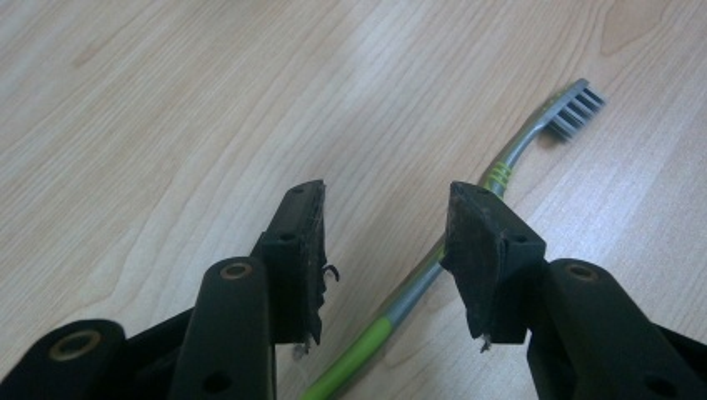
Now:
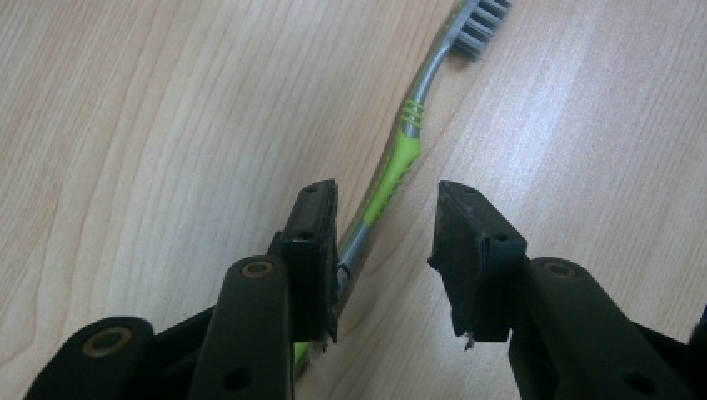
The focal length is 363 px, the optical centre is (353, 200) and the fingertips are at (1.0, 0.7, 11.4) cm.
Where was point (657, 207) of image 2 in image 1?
out of view
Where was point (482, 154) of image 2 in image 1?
[557, 226]
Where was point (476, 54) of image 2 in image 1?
[566, 137]
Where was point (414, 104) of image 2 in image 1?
[504, 166]
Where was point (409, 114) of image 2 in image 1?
[498, 174]
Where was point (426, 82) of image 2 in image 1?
[518, 150]
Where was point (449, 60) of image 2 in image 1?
[539, 138]
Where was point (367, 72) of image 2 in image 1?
[464, 132]
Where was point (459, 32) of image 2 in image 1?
[555, 115]
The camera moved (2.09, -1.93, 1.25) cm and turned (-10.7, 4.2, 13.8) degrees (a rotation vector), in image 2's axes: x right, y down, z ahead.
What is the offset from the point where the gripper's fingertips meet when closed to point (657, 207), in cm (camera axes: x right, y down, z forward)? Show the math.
In image 1: out of view, so can't triangulate
Estimated depth ≈ 14.0 cm
Right of the camera ≈ 11.9 cm
Down from the camera ≈ 0.3 cm
From the fingertips = (right, down, depth) - fingertips = (11.9, 0.3, 14.0) - (1.0, 0.7, 11.4) = (10.9, -0.4, 2.6) cm
Would the fingertips close on that exact spot? no
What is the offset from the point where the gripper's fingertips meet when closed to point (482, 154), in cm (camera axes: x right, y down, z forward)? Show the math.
In image 1: (557, 226)
Lens distortion: small
Corrected for the turn = (557, 226) rotated by (10.7, -4.2, -13.8) degrees = (519, 113)
Disparity in y = 113 - 154 = -41 px
Pixels from centre = 113 - 200 = -87 px
Depth = (focal length * move down - pixels from centre * move ahead) / disparity = (363 * (-1.93) - (-87) * 1.25) / (-41) = (-700.59 - (-108.75)) / (-41) = -591.84 / (-41) = 14.4 cm
Right of the camera = (x - centre x) * depth / focal length = (482 - 353) * 14.4 / 363 = 5.1 cm
Down from the camera = (y - centre y) * depth / focal length = (154 - 200) * 14.4 / 363 = -1.8 cm
From the fingertips = (right, down, depth) - fingertips = (5.1, -1.8, 14.4) - (1.0, 0.7, 11.4) = (4.1, -2.5, 3.0) cm
Would the fingertips close on that exact spot? no
